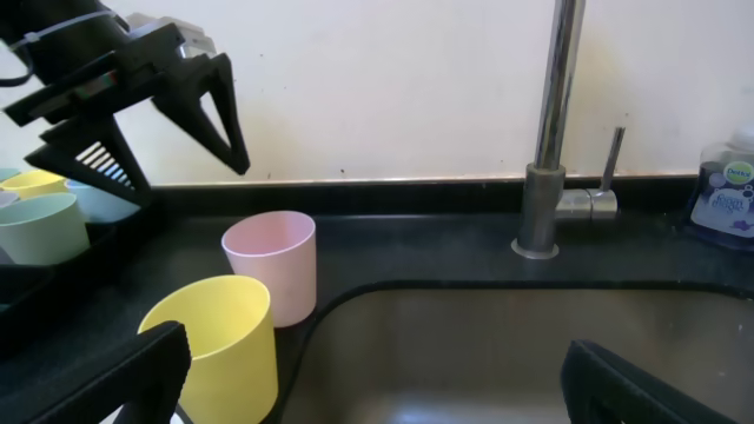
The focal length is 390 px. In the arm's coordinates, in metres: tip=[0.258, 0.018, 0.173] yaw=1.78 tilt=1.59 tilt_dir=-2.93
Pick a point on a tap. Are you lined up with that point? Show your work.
Tap: pixel (554, 130)
Spot straight below the gripper: below the image
Offset right in the image ≈ 0.170 m
Offset up in the image ≈ 0.314 m
Image right, in the arm's axes = (cos(yaw), sin(yaw)) = (cos(1.78), sin(1.78)) = (-0.208, 0.978)
Image up, in the arm's axes = (-sin(yaw), cos(yaw)) = (-0.978, -0.208)
Move = offset right · image right + offset up · image up = 0.170 · (-0.208, 0.978) + 0.314 · (-0.978, -0.208) = (-0.342, 0.101) m
Goal = tip + move = (0.258, 0.018) + (-0.342, 0.101) = (-0.084, 0.119) m
Length of the move = √((-0.342)² + 0.101²) = 0.357 m
Lined up (within 0.02 m)? 0.357 ≥ 0.02, so no
